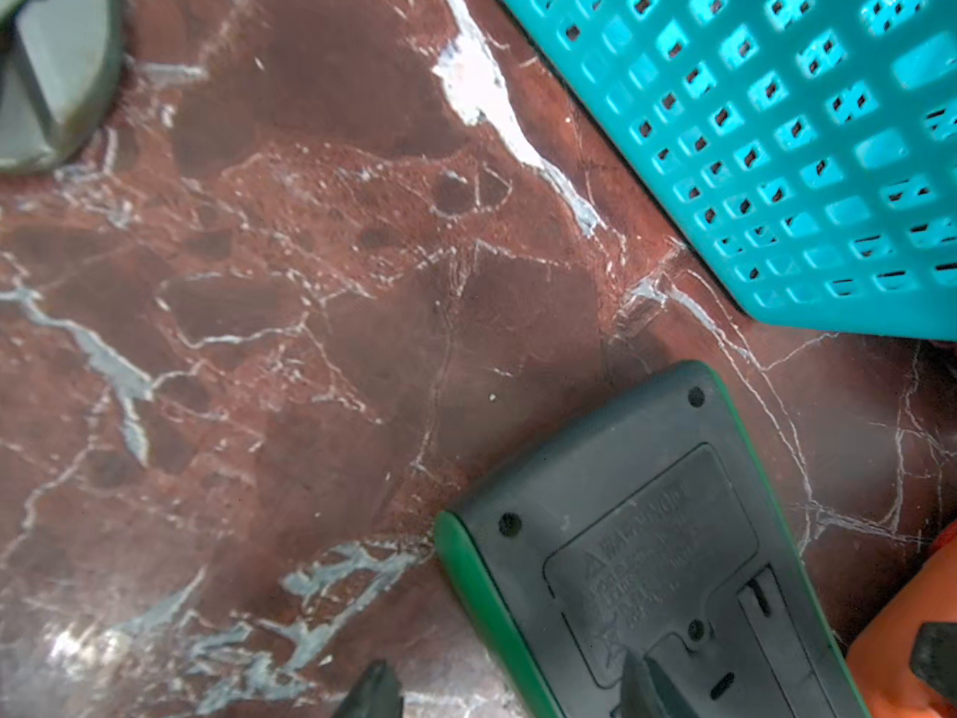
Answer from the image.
### how far left right up down to get on the basket at column 886, row 131
Translate 3.0 inches right and 3.5 inches up.

### find the forward offset of the basket at column 886, row 131 from the fingertips along the tool axis
About 2.0 inches, forward only.

